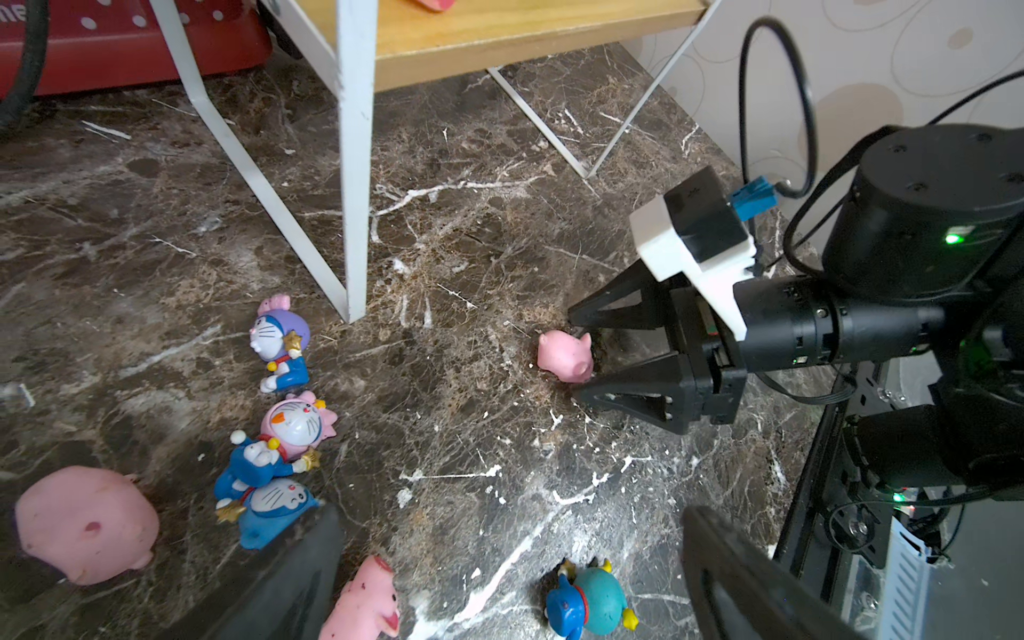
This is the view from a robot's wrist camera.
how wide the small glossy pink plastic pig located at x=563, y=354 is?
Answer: 41 mm
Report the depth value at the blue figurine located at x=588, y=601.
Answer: 199 mm
